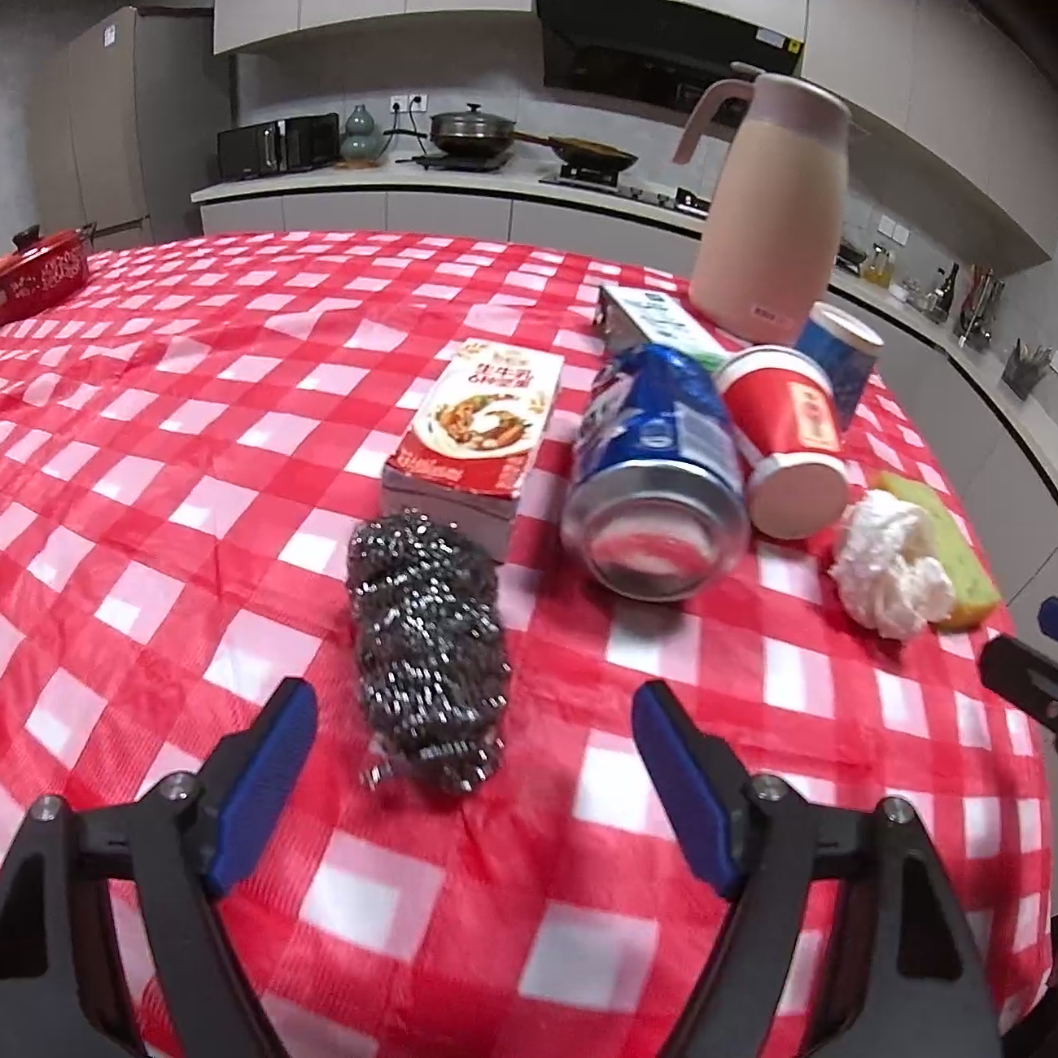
Work out how far the red paper cup @ (786, 432) is from the blue can @ (656, 481).
Answer: 0.10 m
Hey, how wide's the steel wool scrubber?
Answer: 0.04 m
Who's farther from the camera here, the blue can or the flat food box?
Answer: the flat food box
What's the straight distance from the steel wool scrubber @ (428, 644) over to the red checked tablecloth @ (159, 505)?
Answer: 0.16 m
